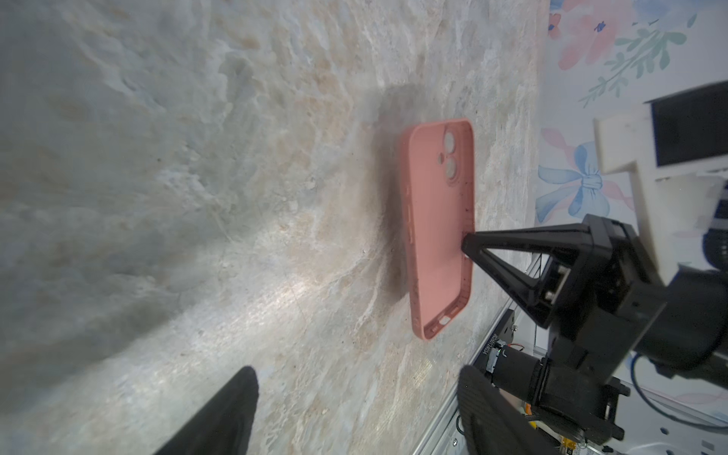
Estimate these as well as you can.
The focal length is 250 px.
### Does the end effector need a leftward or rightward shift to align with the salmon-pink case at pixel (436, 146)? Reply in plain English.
From what I can see, right.

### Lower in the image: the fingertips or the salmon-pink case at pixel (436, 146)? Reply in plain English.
In the image, the fingertips appear lower than the salmon-pink case at pixel (436, 146).

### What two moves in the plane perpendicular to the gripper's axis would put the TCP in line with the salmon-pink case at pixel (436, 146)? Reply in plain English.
It's 5.7 centimeters to the right and 5.9 centimeters up in the gripper's frame.

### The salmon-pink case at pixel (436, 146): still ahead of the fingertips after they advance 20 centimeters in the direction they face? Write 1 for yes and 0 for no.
0

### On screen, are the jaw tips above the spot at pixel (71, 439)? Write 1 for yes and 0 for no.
1.

